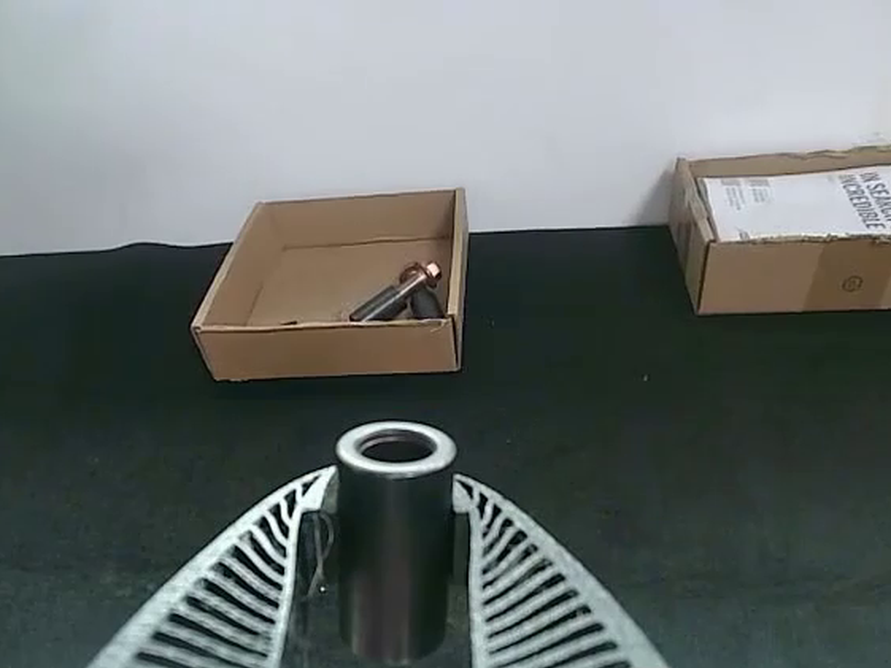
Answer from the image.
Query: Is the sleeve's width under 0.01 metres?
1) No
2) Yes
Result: 1
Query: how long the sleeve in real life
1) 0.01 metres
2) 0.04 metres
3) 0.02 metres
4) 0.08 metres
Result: 2
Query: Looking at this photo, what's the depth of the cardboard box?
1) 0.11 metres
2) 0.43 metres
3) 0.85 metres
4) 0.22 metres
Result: 2
